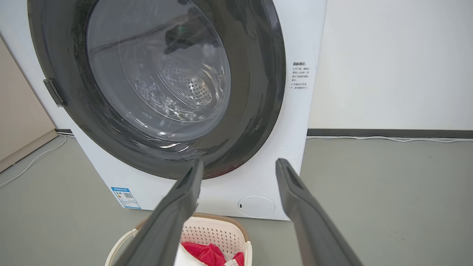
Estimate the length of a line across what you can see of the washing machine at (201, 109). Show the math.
True span ≈ 55.4 cm
Edge pixels: (65, 109), (309, 109)
Span in pixels = 309 − 65 = 244 px
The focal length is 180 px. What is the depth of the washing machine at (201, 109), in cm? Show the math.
Depth = focal length × true span / span in pixels = 180 × 55.4 / 244 = 40.9 cm
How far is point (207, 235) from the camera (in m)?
0.52
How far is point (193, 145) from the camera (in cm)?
43.6
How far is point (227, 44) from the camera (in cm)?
30.2
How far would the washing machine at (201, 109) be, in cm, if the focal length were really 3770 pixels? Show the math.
Depth = focal length × true span / span in pixels = 3770 × 55.4 / 244 = 856.0 cm
